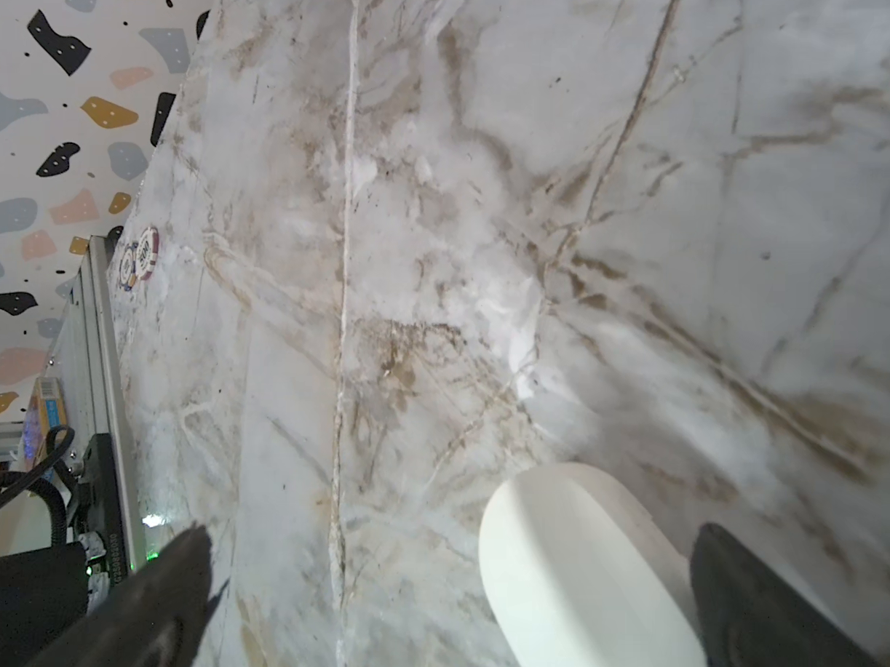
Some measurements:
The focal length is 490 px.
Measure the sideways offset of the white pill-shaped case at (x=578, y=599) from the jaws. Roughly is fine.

Right 3 centimetres.

